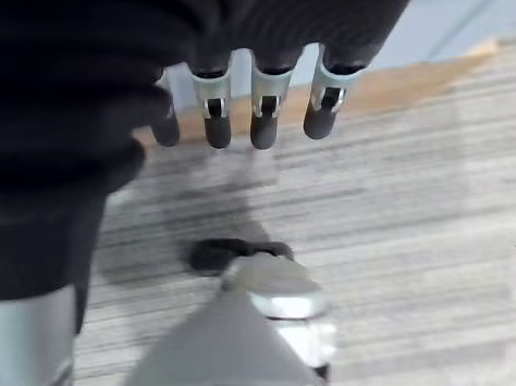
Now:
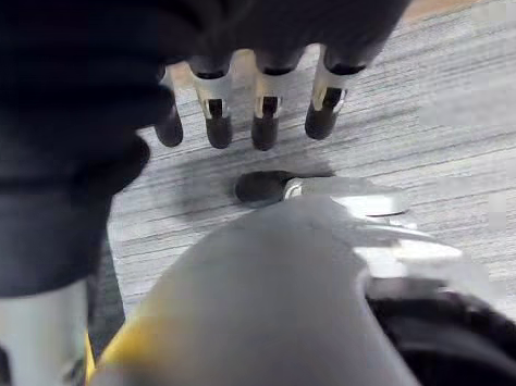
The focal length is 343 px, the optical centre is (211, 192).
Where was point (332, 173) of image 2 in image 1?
[285, 243]
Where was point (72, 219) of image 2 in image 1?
on the gripper
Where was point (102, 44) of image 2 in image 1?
on the gripper
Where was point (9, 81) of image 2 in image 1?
on the gripper
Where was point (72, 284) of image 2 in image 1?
on the gripper
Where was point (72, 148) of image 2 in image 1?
on the gripper
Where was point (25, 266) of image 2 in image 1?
on the gripper
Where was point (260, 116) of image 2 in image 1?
on the gripper
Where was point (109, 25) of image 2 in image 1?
on the gripper
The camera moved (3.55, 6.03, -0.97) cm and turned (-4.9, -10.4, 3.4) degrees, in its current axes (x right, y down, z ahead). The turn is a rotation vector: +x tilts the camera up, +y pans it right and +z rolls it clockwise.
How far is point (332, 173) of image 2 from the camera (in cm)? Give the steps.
Match in image 1: (285, 243)
Lens distortion: small
Corrected for the turn = (285, 243) rotated by (4.9, 10.4, -3.4) degrees = (355, 209)
Disparity in y = 209 − 173 = 36 px
Pixels from centre = 209 − 192 = 17 px
Depth = (focal length × move down − pixels from centre × move ahead) ÷ disparity = (343 × 6.03 − 17 × (-0.97)) ÷ 36 = (2068.29 − (-16.49)) ÷ 36 = 2084.78 ÷ 36 = 57.9 cm
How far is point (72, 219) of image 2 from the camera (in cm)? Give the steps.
Match in image 1: it moves with the camera, so can't triangulate
Estimated depth ≈ 6.4 cm
